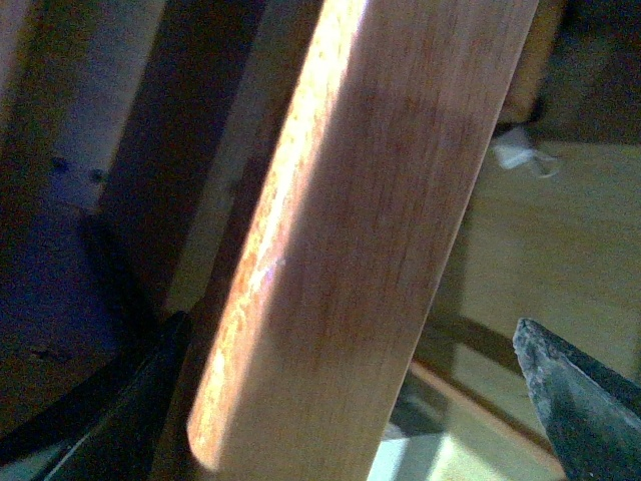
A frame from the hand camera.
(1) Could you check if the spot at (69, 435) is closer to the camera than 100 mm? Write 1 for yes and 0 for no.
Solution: 1
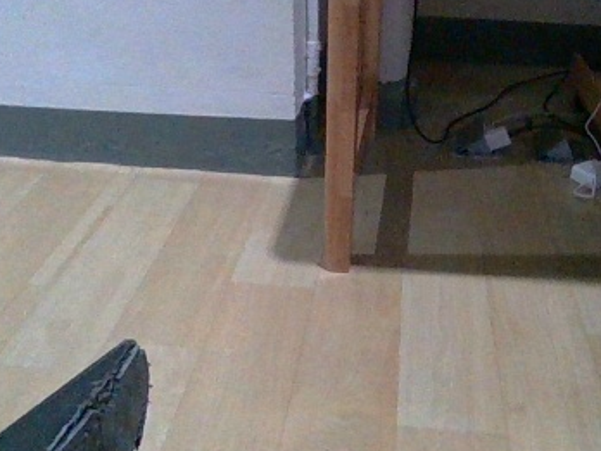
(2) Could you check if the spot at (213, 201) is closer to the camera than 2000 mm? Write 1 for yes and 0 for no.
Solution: 1
